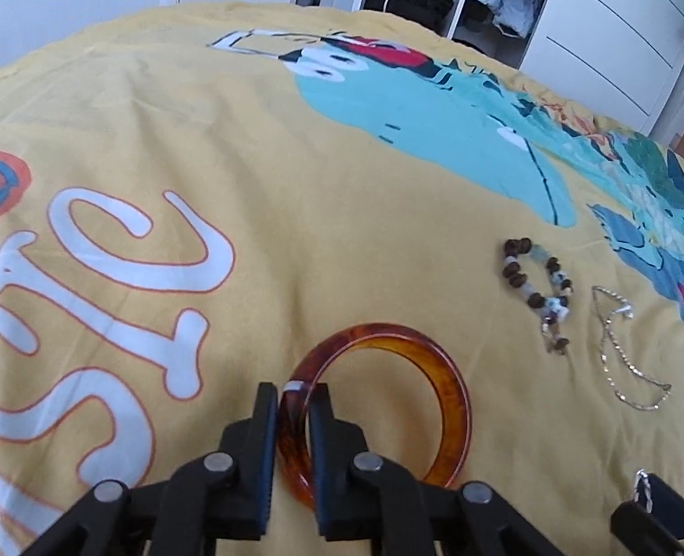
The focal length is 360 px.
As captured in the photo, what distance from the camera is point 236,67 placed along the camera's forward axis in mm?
316

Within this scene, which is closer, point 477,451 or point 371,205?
point 477,451

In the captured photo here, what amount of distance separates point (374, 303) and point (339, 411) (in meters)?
0.055

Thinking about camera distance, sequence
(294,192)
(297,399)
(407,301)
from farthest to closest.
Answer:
1. (294,192)
2. (407,301)
3. (297,399)

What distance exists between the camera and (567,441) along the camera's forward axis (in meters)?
0.146

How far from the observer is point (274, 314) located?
0.482 feet

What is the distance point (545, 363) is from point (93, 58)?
527mm

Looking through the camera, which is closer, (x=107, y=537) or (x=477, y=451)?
(x=107, y=537)

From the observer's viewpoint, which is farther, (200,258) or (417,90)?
(417,90)

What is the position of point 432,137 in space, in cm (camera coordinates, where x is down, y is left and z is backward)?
(-13.0, -8.6, -30.6)

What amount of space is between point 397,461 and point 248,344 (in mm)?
74

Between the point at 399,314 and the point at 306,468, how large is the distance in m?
0.087

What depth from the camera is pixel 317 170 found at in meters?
0.220

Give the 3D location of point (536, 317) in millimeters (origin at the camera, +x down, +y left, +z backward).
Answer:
(22, -118, -191)

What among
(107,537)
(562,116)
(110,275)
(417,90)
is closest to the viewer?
(107,537)

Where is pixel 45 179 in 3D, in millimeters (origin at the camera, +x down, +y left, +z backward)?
(-64, 174, -154)

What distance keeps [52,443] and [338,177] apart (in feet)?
0.680

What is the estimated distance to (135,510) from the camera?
5.5 centimetres

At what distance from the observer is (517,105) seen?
1.781ft

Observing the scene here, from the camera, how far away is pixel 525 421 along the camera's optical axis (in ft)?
0.484

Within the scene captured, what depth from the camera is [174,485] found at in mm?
60

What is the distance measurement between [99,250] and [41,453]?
0.314 ft

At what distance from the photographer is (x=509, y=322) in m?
0.183
